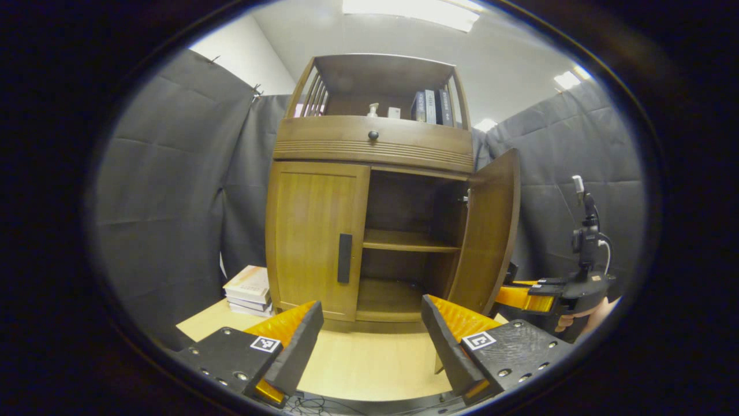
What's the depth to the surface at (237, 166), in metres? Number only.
0.942
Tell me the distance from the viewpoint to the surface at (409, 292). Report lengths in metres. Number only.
0.719
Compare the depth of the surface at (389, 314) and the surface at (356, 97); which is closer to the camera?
surface at (389, 314)
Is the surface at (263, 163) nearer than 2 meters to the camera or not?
Yes.
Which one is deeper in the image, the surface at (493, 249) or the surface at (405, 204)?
surface at (405, 204)
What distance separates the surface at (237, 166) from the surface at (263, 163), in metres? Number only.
0.190
